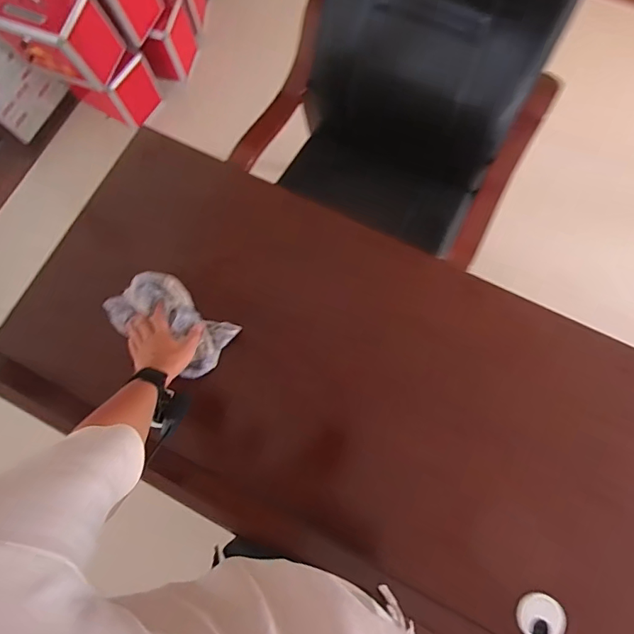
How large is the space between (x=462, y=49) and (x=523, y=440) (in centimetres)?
81.0

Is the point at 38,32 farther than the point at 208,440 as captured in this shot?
Yes

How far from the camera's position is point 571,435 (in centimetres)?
88.9

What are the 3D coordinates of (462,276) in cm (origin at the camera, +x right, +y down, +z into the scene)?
(32.8, -9.0, 100.2)

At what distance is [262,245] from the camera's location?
93.1 centimetres

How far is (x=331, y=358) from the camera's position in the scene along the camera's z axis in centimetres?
103.6

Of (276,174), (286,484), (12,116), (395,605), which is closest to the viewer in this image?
(395,605)

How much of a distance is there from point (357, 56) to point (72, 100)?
105.1 centimetres

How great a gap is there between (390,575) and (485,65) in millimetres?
1081

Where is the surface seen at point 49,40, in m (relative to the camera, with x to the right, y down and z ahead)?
(-0.729, -0.754, 1.221)

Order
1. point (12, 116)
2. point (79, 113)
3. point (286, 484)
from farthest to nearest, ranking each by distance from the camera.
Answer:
point (79, 113) > point (12, 116) > point (286, 484)

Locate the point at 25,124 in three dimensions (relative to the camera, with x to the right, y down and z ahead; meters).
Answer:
(-0.874, -0.578, 1.345)

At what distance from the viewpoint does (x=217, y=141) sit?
5.630ft

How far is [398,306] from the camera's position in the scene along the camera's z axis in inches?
40.70

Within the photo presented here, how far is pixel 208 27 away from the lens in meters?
1.59

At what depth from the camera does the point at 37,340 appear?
2.778 ft

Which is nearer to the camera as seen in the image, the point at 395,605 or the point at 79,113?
the point at 395,605

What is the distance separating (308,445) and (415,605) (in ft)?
1.31

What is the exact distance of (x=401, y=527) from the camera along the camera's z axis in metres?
1.01

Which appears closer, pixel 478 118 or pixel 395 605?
pixel 395 605

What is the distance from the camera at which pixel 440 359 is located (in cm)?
103.3

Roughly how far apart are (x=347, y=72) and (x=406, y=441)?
0.83 metres

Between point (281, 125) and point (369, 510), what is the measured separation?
0.93m
